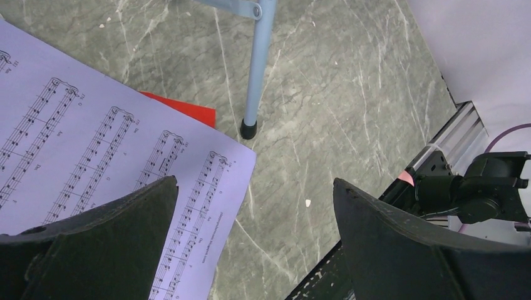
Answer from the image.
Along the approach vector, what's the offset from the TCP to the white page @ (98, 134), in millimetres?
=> Approx. 90 mm.
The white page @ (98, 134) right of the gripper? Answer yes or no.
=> no
